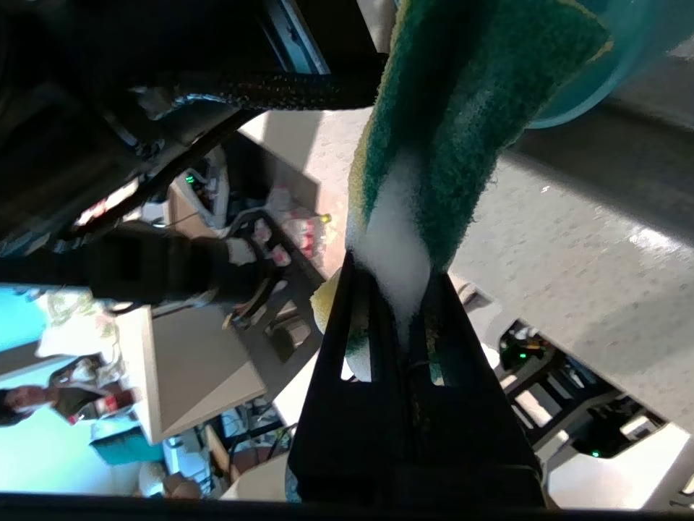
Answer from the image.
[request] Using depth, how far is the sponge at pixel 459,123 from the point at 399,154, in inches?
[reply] 0.5 inches.
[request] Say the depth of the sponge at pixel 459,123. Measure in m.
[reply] 0.088 metres.
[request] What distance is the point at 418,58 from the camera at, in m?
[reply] 0.087 metres.
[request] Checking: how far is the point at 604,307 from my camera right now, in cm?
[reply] 28.1 centimetres.
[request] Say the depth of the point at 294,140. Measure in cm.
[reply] 48.9 centimetres.
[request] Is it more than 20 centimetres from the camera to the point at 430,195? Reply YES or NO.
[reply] NO.
